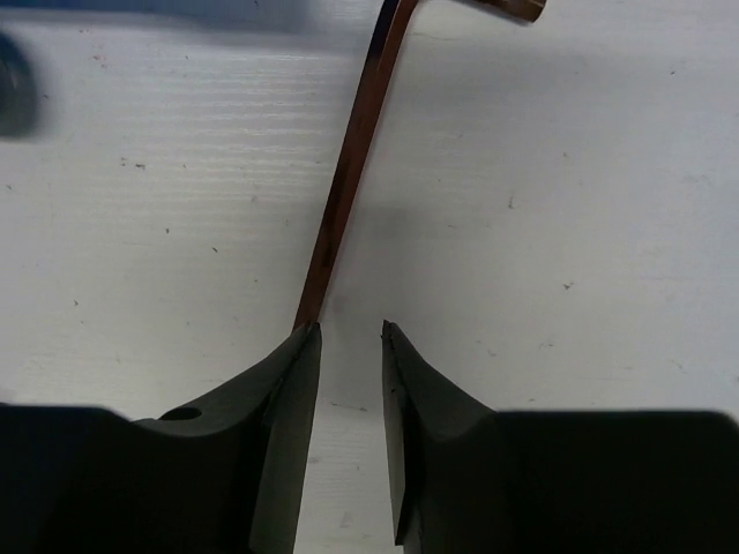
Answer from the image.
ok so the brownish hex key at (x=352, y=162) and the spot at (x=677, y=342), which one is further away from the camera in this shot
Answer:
The spot at (x=677, y=342)
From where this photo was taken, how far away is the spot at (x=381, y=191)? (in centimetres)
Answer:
14.8 centimetres
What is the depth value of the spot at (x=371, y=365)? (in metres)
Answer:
0.186 metres
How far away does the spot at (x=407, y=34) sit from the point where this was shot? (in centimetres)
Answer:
12.4 centimetres
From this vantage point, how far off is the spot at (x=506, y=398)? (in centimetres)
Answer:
19.7 centimetres
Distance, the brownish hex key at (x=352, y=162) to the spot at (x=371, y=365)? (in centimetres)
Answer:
8.4 centimetres
